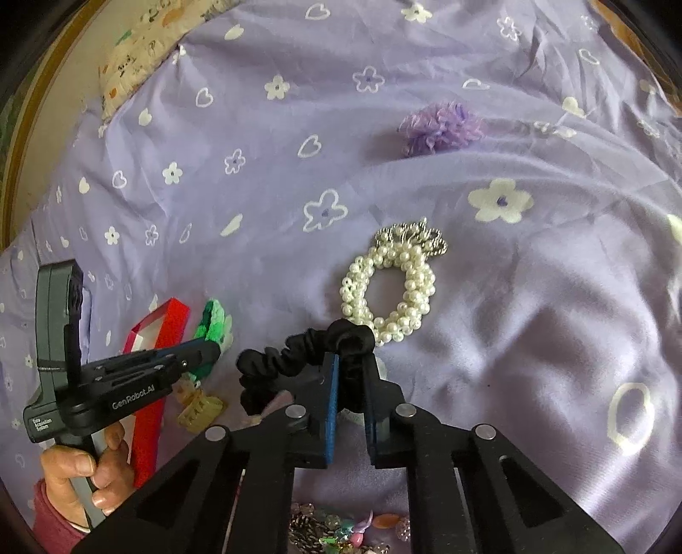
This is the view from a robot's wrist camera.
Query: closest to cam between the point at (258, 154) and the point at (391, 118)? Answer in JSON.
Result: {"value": "point at (391, 118)"}
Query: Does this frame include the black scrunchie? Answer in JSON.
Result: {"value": true}
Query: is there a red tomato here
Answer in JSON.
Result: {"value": false}
